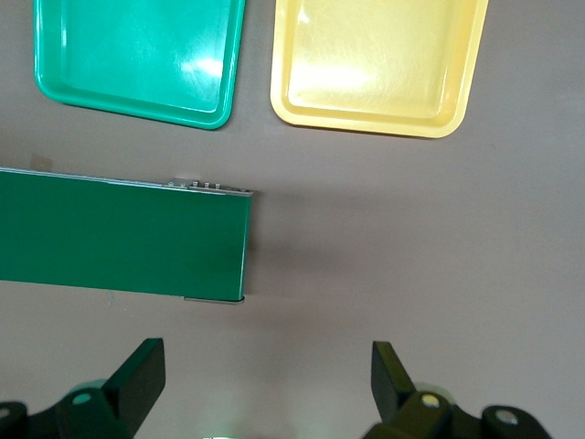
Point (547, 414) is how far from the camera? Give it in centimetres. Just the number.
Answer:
64.5
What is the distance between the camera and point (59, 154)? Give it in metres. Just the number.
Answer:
0.501
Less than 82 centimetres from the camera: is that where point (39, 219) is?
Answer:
yes
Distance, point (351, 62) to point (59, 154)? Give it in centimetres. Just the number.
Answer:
43.0
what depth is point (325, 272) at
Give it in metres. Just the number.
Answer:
0.560
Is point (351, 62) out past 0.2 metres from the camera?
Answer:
yes
